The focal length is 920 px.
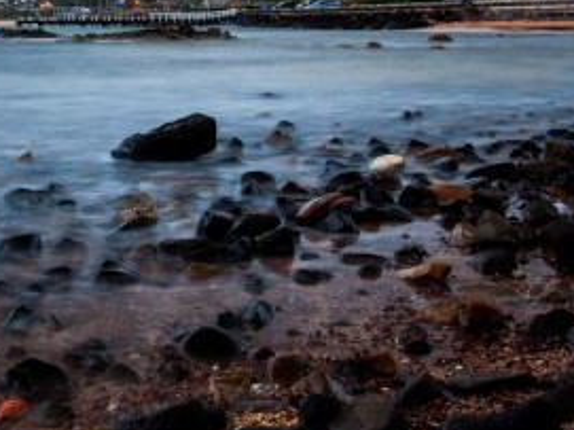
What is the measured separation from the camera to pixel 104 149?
11539 millimetres

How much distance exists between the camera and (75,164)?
10.2 meters

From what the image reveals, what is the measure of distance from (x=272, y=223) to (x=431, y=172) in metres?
3.47

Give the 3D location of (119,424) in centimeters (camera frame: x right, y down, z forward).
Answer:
(-59, 73, 321)

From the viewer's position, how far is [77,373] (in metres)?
3.87

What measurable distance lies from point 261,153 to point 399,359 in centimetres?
705

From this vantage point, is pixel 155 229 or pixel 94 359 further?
pixel 155 229

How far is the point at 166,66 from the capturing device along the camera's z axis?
114 ft

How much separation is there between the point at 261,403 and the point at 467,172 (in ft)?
20.0

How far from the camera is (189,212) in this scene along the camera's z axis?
24.0 feet

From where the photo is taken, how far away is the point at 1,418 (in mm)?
3388

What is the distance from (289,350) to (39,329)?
121cm

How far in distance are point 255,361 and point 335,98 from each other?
50.7ft

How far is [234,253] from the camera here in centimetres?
584

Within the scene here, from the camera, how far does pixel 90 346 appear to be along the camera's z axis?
418 cm

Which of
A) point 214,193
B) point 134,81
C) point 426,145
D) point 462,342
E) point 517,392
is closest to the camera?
point 517,392

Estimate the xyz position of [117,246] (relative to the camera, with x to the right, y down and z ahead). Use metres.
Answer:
(-1.15, 0.22, 6.17)

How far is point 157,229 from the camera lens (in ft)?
22.0

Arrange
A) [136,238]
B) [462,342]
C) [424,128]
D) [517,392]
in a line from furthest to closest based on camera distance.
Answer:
[424,128]
[136,238]
[462,342]
[517,392]

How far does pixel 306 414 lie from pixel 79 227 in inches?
149

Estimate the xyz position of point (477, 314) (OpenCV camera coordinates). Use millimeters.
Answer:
(867, 462, 4663)

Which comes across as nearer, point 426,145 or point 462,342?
point 462,342

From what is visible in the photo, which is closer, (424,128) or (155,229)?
(155,229)
